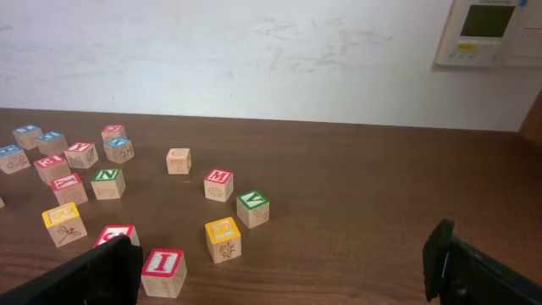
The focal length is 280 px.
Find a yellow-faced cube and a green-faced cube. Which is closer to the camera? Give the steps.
Yellow-faced cube: at (64, 225), depth ≈ 29.3 cm
Green-faced cube: at (252, 202), depth ≈ 32.9 cm
Comparison: 29.3 < 32.9
Closer to the camera: yellow-faced cube
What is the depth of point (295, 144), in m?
0.526
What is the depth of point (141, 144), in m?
0.503
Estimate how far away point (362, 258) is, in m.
0.300
